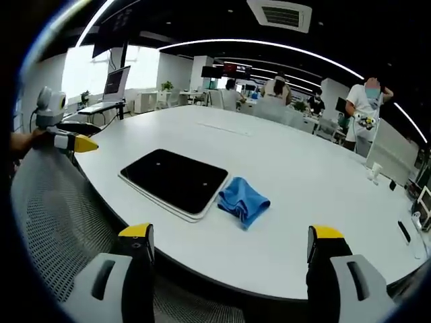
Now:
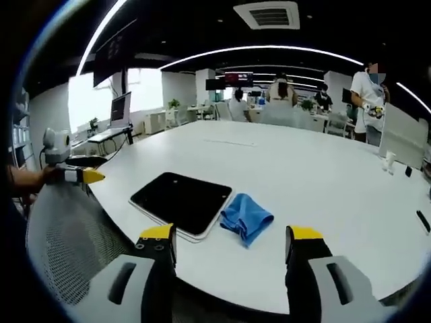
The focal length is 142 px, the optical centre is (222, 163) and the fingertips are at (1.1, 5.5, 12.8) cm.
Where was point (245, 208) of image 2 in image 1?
[244, 191]
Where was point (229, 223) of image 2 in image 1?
[227, 205]
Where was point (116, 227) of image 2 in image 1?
[103, 202]
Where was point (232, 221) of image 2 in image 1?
[230, 203]
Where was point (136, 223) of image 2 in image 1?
[125, 198]
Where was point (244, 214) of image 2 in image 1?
[244, 197]
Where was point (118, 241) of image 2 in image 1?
[105, 218]
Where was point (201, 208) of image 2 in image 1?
[197, 187]
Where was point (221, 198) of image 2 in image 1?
[218, 180]
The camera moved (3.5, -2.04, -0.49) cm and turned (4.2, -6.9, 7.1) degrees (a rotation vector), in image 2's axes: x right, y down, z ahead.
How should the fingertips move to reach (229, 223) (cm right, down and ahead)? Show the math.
In image 1: (227, 205)
Lens distortion: small
With the camera's turn undone = (227, 205) rotated by (-4.2, 6.9, -7.1) degrees = (251, 215)
Disparity in x = 251 - 229 = 22 px
Pixels from centre = 251 - 222 = 29 px
Depth = (focal length * move right - pixels from centre * move ahead) / disparity = (142 * 3.5 - 29 * (-0.49)) / 22 = (497 - (-14.21)) / 22 = 511.21 / 22 = 23.2 cm
Right of the camera ≈ 1.2 cm
Down from the camera ≈ 10.6 cm
From the fingertips = (right, down, depth) - fingertips = (1.2, 10.6, 23.2) - (1.1, 5.5, 12.8) = (0.1, 5.1, 10.4) cm
Between the fingers? no
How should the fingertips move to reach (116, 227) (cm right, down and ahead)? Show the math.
In image 1: (103, 202)
Lens distortion: too large to triangulate
Depth by eye ≈ 21.7 cm
Right of the camera ≈ -22.8 cm
Down from the camera ≈ 13.9 cm
From the fingertips = (right, down, depth) - fingertips = (-22.8, 13.9, 21.7) - (1.1, 5.5, 12.8) = (-23.9, 8.4, 8.9) cm
Between the fingers? no
